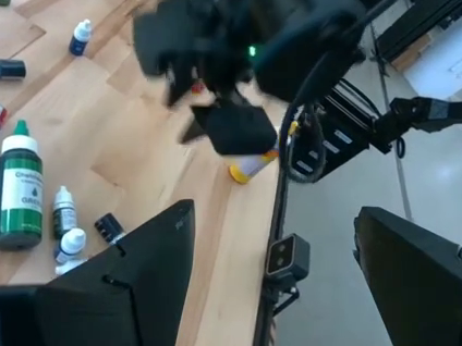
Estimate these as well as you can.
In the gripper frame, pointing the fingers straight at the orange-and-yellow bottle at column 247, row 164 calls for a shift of 1.0 cm left and 11.1 cm down.
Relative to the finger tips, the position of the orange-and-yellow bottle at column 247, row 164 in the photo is higher.
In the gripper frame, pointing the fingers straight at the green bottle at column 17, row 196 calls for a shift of 19.1 cm left and 6.8 cm down.
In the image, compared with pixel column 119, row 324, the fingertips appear higher.
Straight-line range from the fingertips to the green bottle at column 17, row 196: 25.2 cm.
